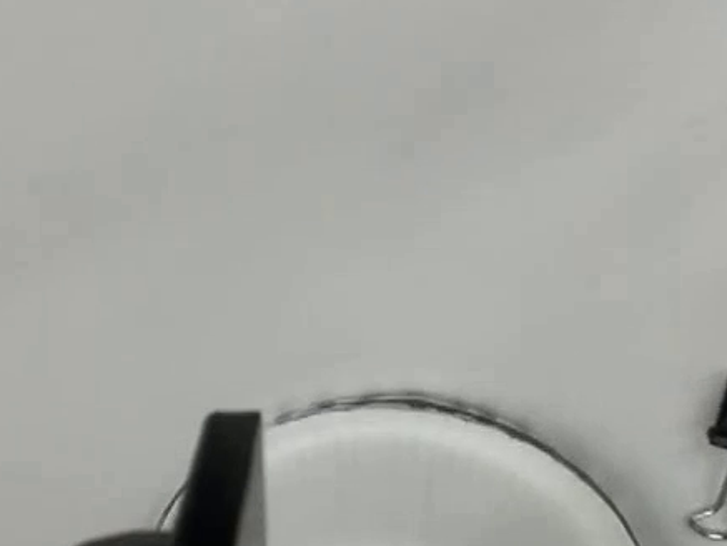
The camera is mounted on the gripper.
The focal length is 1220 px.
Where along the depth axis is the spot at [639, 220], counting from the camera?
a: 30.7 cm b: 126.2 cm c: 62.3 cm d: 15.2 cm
a
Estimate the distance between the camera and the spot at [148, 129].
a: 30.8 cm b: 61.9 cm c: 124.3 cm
a
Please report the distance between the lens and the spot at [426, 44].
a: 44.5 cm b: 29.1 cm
b
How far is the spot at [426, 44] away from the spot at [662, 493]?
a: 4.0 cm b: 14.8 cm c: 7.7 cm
b
